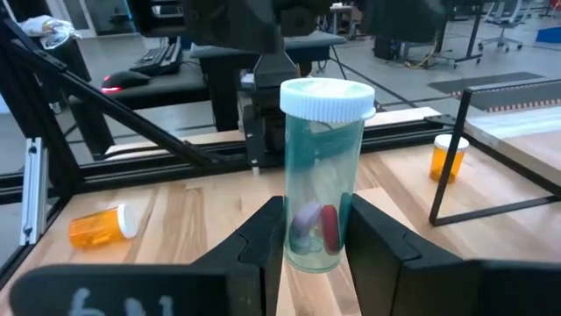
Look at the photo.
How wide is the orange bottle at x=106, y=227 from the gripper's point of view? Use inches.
Approximately 1.7 in.
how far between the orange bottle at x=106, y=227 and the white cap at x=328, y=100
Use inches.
Approximately 15.2 in.
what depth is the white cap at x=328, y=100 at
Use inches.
Approximately 2.8 in.
